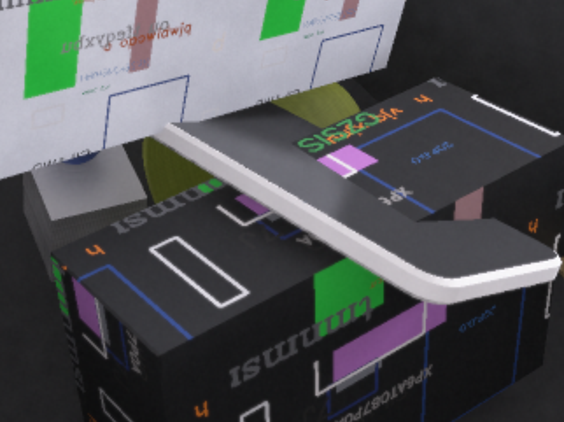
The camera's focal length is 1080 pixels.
i need the depth for the box at <293, 335>
In centimeters, please. Roughly is fine.
Answer: 33cm.
i need the depth for pixel <70, 298>
In centimeters, please. Roughly is fine.
Answer: 34cm.
i need the depth for pixel <137, 263>
In centimeters, please. Roughly is fine.
Answer: 33cm.
i need the depth for pixel <452, 181>
In centimeters, please. Roughly is fine.
Answer: 36cm.
i need the depth for pixel <487, 135>
In centimeters, please. Roughly is fine.
Answer: 39cm.
